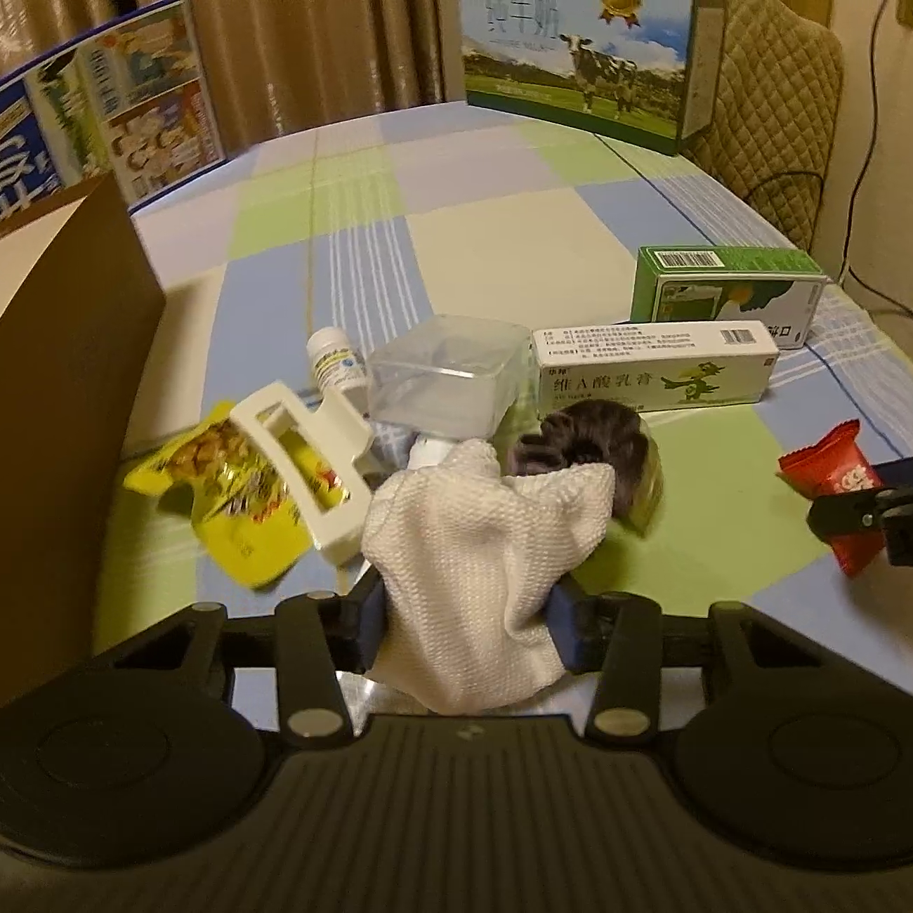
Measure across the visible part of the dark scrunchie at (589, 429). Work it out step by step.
Real size ≈ 4.4 cm
Edge pixels: (541, 428), (641, 470)
Apparent size = √((641 − 541)² + (470 − 428)²) = 108 px
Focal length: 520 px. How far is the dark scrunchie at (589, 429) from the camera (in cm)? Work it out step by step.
Depth = focal length × real size ÷ apparent size = 520 × 4.4 ÷ 108 = 21.2 cm
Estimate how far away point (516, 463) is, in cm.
20.6
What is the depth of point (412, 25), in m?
1.023
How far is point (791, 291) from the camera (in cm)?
24.5
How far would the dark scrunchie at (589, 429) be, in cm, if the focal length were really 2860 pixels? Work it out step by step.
Depth = focal length × real size ÷ apparent size = 2860 × 4.4 ÷ 108 = 116.5 cm
